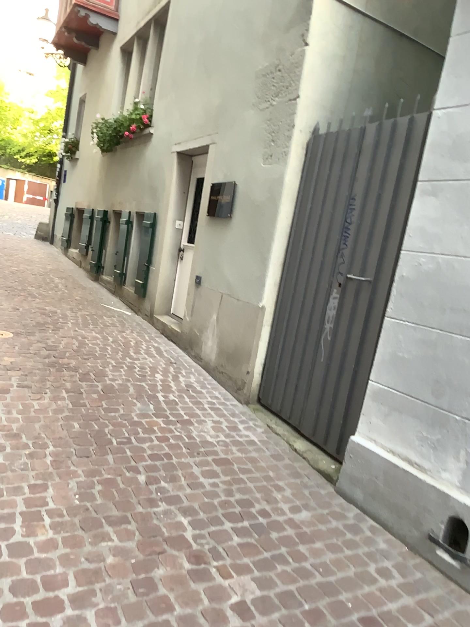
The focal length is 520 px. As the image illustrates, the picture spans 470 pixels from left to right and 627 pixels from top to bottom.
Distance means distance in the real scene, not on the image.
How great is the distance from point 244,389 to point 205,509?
61.0 inches

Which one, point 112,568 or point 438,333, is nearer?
point 112,568

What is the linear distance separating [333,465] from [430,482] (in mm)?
761

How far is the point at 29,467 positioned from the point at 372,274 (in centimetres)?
210

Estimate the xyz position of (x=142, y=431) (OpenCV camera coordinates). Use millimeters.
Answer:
(-559, 754, 3139)

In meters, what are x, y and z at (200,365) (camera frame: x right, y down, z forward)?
(-0.31, 0.54, 4.77)

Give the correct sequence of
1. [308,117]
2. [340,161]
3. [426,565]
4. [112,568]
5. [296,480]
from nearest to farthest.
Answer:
[112,568] < [426,565] < [296,480] < [340,161] < [308,117]

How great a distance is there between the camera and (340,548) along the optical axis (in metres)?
2.32

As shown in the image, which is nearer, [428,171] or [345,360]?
[428,171]

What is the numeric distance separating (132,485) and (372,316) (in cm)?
159

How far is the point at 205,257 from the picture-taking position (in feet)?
16.0

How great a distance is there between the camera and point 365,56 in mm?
3885

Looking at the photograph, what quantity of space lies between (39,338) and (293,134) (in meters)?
2.76

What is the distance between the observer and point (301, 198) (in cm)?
378

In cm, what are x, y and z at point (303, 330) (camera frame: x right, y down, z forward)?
(48, 16, 355)

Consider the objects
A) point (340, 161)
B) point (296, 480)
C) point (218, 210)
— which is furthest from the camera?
point (218, 210)

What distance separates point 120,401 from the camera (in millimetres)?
3529

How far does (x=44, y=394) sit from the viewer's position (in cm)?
340

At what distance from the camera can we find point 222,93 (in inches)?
191

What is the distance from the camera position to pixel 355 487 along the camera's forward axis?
2734 mm

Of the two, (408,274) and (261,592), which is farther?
(408,274)

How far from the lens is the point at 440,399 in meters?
2.41

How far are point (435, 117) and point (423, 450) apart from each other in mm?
1617
